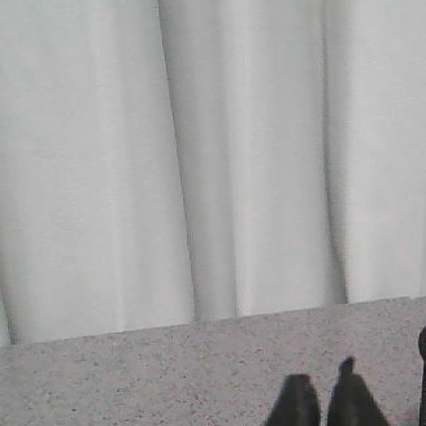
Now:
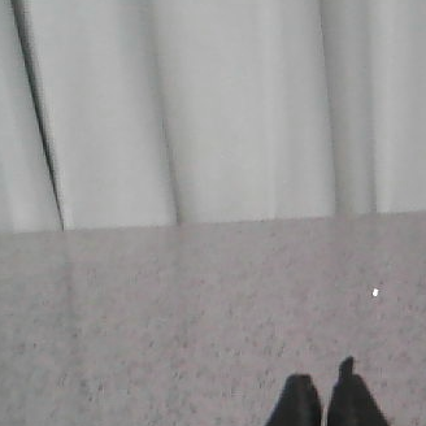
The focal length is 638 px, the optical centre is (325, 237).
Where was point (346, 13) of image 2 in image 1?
[199, 113]
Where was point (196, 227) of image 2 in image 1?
[32, 351]
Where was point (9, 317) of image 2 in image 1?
out of view
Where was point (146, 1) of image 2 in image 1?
out of view
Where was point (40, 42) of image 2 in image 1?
out of view
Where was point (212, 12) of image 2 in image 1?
[43, 112]
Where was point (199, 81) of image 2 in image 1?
[31, 185]
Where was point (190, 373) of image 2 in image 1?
out of view
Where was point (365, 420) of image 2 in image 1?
on the gripper
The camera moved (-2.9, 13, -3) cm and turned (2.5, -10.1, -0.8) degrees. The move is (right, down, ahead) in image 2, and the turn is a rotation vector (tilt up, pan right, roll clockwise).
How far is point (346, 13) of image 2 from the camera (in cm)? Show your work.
Match in image 1: (199, 113)
Lens distortion: small
With the camera's turn undone = (199, 113) rotated by (-2.5, 10.1, 0.8) degrees = (315, 143)
Disparity in y = 143 - 13 = 130 px
Pixels from centre = 143 - 237 = -94 px
Depth = (focal length * move down - pixels from centre * move ahead) / disparity = (638 * 13 - (-94) * (-3)) / 130 = (8294 - 282) / 130 = 8012 / 130 = 61.6 cm
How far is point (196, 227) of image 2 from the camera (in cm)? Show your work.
Match in image 1: (32, 351)
Lens distortion: small
With the camera's turn undone = (32, 351) rotated by (-2.5, 10.1, 0.8) degrees = (156, 369)
Disparity in y = 369 - 227 = 142 px
Pixels from centre = 369 - 237 = 132 px
Depth = (focal length * move down - pixels from centre * move ahead) / disparity = (638 * 13 - 132 * (-3)) / 142 = (8294 - (-396)) / 142 = 8690 / 142 = 61.2 cm
